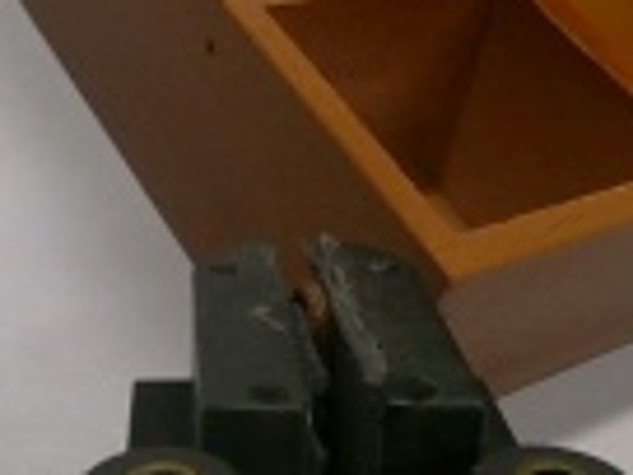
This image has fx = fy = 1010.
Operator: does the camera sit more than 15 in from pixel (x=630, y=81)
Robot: no
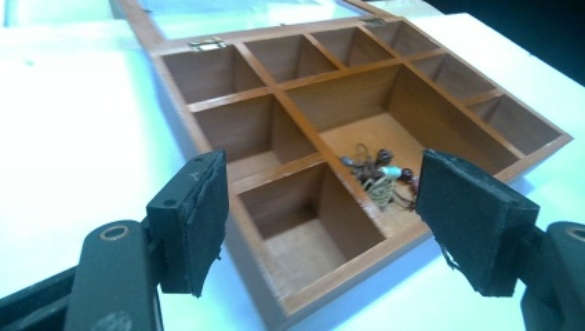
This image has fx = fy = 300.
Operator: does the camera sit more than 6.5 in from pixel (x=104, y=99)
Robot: yes
